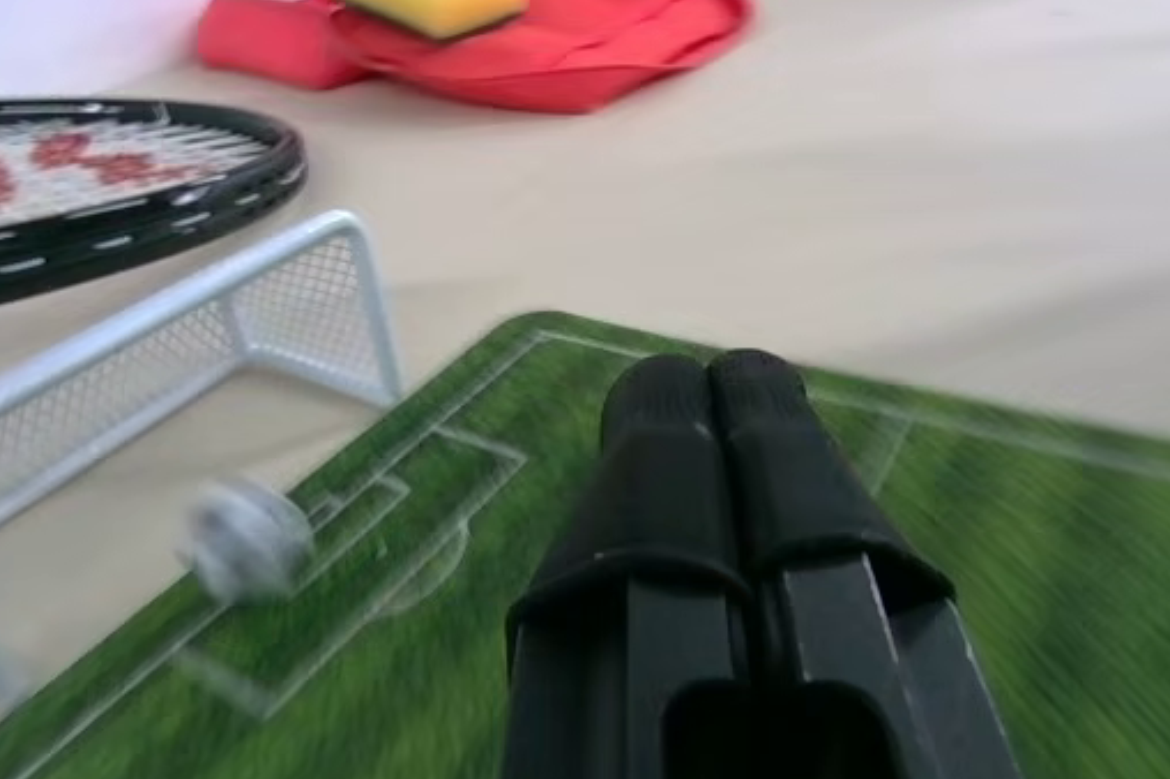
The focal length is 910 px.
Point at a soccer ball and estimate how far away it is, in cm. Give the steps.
Position in the image: (249, 549)
Edges: (218, 601), (269, 492)
Size in pixels = sqrt((269 - 218)^2 + (601 - 492)^2) = 120 px
Physical size: about 2.6 cm
Distance from the camera = focal length * physical size / size in pixels = 910 * 2.6 / 120 = 19.7 cm
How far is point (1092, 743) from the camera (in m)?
0.133
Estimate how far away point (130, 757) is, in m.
0.146
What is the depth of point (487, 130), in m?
0.455
